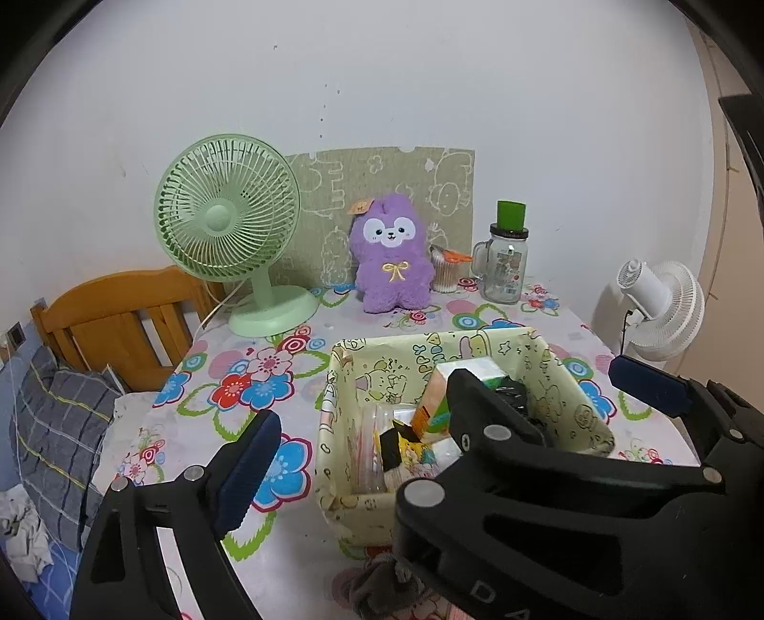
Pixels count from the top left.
Can you tell how far the purple plush @ (396, 272) is from the camera?
[a] 92.0 cm
[b] 48.1 cm
b
Tell me: the green desk fan @ (227, 205) or the green lid @ (510, 214), which is nearer the camera?
[a] the green desk fan
[b] the green lid
a
Judging by the image, how wide do you think the purple plush @ (396, 272) is?
[a] 3.8 cm
[b] 6.8 cm
[c] 12.1 cm
c
